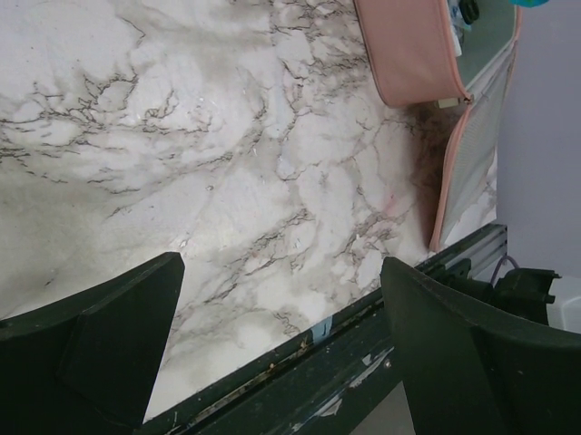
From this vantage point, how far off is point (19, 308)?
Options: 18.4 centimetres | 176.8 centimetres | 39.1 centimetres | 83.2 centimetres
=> 18.4 centimetres
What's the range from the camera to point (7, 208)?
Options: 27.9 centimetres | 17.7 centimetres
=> 17.7 centimetres
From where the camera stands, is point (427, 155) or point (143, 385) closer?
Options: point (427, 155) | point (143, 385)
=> point (143, 385)
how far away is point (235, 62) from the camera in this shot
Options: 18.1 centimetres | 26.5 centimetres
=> 26.5 centimetres
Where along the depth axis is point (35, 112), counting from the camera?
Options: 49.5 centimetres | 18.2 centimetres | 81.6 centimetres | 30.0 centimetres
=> 18.2 centimetres
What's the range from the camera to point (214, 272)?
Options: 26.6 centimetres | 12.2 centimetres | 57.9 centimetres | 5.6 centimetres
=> 26.6 centimetres
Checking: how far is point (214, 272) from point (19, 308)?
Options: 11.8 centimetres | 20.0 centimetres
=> 11.8 centimetres
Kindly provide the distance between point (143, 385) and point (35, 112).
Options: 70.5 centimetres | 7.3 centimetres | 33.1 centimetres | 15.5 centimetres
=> 15.5 centimetres
